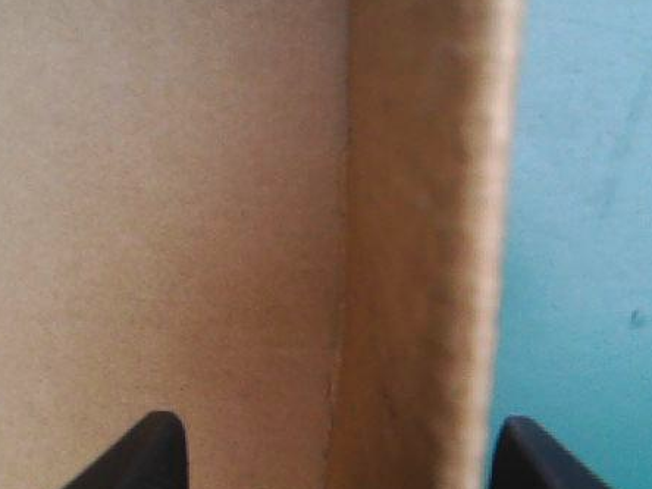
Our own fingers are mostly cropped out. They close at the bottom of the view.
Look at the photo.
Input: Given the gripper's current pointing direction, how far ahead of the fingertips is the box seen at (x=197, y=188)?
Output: 52 mm
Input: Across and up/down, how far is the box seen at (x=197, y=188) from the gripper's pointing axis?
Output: 31 mm to the left / 35 mm up
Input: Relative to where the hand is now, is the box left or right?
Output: Left
